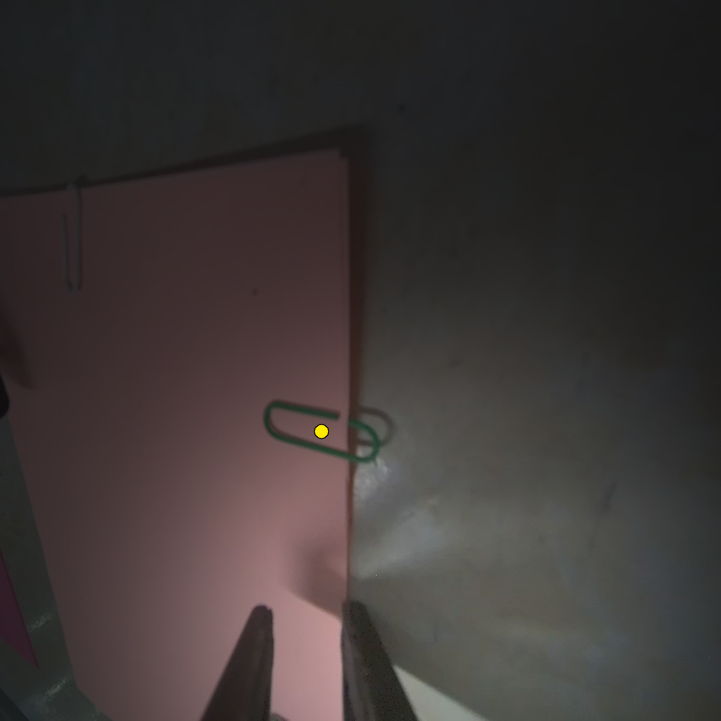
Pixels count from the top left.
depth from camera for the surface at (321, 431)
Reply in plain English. The surface at (321, 431) is at a depth of 8.1 cm.
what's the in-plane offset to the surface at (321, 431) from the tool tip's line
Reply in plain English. For a straight-on approach to the surface at (321, 431), shift the end effector 0.2 cm right and 4.4 cm up.
